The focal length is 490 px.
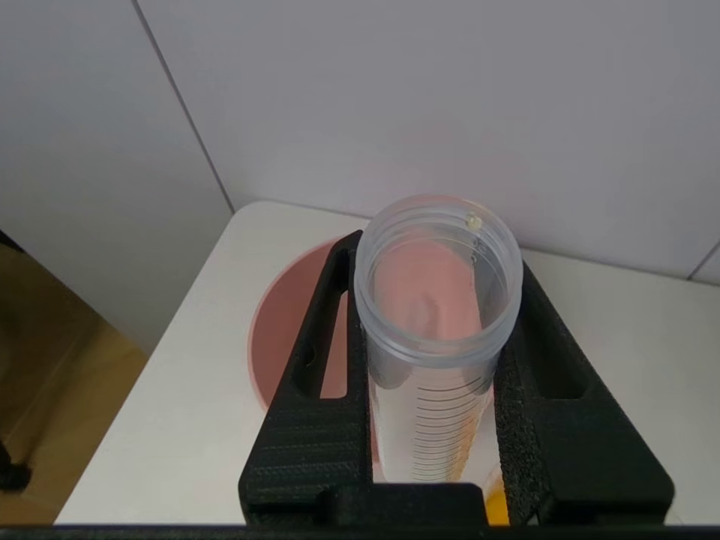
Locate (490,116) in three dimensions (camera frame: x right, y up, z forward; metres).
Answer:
(0.082, 0.096, 0.297)

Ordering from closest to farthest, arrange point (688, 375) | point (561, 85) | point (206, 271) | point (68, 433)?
point (561, 85), point (688, 375), point (206, 271), point (68, 433)

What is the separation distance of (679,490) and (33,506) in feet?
4.128

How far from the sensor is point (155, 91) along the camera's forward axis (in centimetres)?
36.7

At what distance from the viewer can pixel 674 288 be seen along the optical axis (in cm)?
35.8

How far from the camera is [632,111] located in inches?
10.42

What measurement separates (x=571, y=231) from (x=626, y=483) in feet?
1.074

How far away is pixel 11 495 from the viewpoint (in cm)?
109.6

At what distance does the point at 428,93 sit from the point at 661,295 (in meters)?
0.235

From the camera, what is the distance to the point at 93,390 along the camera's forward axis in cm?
122.1

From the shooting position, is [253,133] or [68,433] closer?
[253,133]

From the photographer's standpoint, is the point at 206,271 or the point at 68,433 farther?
the point at 68,433

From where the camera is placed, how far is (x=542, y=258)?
0.386 metres

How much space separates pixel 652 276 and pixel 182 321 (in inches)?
14.67

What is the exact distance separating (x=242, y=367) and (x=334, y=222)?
0.146 metres

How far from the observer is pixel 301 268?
31.6 centimetres

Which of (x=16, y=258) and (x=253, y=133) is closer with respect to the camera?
(x=253, y=133)

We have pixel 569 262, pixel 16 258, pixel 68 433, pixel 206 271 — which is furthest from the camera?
pixel 16 258

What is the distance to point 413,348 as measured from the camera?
0.091 metres

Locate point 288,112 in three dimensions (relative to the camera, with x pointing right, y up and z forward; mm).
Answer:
(-51, 113, 347)

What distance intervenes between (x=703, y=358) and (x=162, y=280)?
2.090 ft

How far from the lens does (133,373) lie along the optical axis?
1.237 metres

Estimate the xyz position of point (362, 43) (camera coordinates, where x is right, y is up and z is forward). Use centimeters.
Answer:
(0.2, 13.3, 28.3)
